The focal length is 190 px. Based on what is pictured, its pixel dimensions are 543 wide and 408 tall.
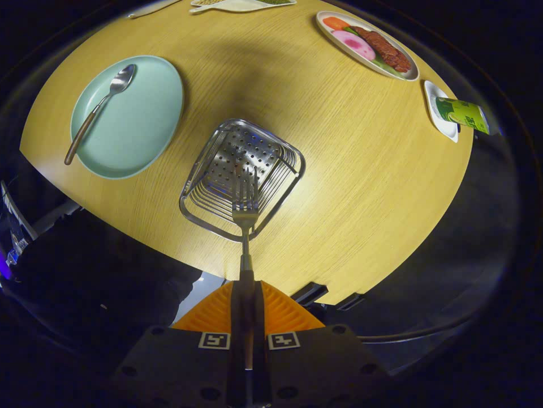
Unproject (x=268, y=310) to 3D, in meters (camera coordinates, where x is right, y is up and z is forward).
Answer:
(0.000, -0.072, 0.093)

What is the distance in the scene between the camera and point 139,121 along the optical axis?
177 mm

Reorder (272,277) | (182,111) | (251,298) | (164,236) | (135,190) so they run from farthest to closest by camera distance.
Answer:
1. (272,277)
2. (164,236)
3. (135,190)
4. (182,111)
5. (251,298)

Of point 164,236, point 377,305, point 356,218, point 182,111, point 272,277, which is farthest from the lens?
point 377,305

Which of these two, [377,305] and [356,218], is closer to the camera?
[356,218]

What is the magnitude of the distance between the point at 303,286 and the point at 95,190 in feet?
1.468

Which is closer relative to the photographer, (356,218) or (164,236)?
(164,236)

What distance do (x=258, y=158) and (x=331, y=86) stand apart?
0.159 meters

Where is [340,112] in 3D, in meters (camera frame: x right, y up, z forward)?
(0.096, 0.141, 0.210)

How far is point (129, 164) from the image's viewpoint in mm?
197

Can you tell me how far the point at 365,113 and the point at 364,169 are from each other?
96mm

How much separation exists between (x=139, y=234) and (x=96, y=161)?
161mm

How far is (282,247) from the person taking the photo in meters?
0.288

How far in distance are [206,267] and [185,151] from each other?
0.218 m

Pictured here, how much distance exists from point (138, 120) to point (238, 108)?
0.450 ft

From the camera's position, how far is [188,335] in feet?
0.180

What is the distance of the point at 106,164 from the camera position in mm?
189

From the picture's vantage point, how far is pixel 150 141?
18.9 centimetres

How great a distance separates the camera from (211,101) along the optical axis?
0.187 metres

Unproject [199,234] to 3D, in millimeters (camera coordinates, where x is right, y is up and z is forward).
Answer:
(-108, -53, 260)

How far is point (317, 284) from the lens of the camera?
0.332m

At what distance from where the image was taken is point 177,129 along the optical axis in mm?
196
